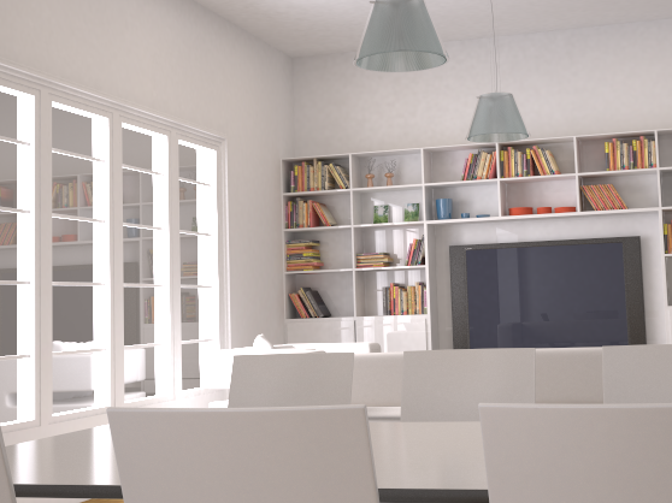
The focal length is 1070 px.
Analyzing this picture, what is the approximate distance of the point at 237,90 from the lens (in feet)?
29.3

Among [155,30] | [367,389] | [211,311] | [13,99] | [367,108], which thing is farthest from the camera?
[367,108]

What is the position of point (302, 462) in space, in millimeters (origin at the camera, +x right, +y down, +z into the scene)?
(-54, 347, 1786)

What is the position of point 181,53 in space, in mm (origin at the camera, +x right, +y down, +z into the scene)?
(-1155, -1482, 7993)

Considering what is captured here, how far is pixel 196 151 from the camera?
8286mm

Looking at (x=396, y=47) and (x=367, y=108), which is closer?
(x=396, y=47)

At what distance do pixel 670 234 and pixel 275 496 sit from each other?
7.46m

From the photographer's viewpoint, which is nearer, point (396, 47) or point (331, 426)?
point (331, 426)

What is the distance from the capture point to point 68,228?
21.6ft

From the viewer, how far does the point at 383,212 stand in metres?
9.72

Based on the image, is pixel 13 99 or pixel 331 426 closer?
pixel 331 426

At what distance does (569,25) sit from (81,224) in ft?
15.6

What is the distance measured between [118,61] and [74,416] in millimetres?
2328

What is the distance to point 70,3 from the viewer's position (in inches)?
260

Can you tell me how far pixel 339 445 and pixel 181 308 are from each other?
6.27 metres

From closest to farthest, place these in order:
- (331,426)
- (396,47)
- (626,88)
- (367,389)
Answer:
(331,426)
(396,47)
(367,389)
(626,88)

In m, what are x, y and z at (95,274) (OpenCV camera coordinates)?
(-1.51, 0.14, 6.86)

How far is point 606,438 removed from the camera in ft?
5.25

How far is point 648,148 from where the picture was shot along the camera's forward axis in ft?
28.7

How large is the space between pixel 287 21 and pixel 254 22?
272 mm

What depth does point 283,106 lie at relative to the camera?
32.5ft

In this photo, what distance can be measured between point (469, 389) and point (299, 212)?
6135 mm

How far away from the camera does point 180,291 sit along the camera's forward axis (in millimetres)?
7832
